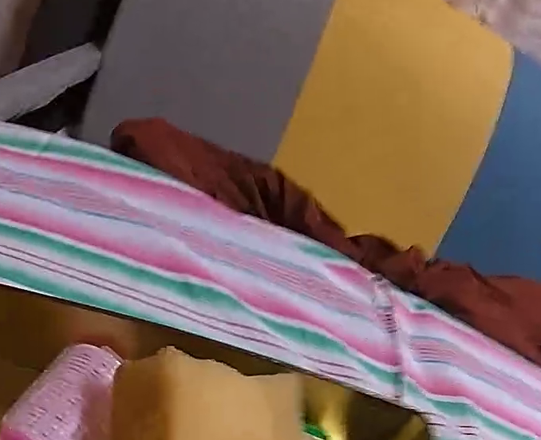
Give the pixel coordinates of the yellow rectangular sponge. Don't guess: give none if it isn't shown. Answer: (206, 430)
Would you say point (186, 81) lies more than 50 inches from where the camera is? Answer: No.
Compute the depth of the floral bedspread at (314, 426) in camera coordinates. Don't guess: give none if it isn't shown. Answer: none
